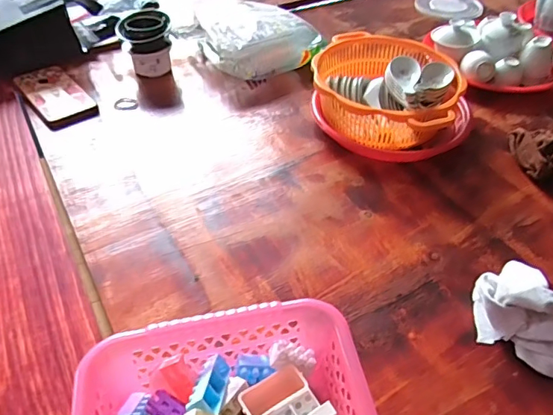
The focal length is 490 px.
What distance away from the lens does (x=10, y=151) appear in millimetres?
700

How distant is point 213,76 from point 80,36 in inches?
9.76

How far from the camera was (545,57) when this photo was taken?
2.567ft

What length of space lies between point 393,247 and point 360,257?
0.044m

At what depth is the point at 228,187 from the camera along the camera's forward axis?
647mm

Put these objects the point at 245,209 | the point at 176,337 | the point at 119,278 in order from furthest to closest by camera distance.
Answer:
the point at 245,209
the point at 119,278
the point at 176,337

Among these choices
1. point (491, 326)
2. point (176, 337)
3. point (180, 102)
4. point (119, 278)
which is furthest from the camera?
point (180, 102)

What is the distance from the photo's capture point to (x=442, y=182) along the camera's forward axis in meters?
0.639

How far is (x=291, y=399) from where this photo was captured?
397 mm

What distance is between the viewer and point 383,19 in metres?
1.008

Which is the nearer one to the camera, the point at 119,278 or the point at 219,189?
the point at 119,278

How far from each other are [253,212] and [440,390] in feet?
0.979

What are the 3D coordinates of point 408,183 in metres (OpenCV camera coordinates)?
(0.177, -0.033, 0.643)

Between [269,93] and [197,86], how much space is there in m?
0.128

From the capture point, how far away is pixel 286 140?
70.8 centimetres

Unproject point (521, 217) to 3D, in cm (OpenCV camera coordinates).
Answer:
(30.6, 1.3, 58.9)

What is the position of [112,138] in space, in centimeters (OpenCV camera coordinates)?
(-23.9, -10.1, 73.3)

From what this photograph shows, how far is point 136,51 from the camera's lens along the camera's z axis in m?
0.817

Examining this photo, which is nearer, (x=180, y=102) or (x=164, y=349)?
(x=164, y=349)

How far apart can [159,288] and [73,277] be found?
95 millimetres

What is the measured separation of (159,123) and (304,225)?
1.043 feet

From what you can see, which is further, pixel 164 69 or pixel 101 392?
pixel 164 69

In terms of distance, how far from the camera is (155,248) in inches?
22.63
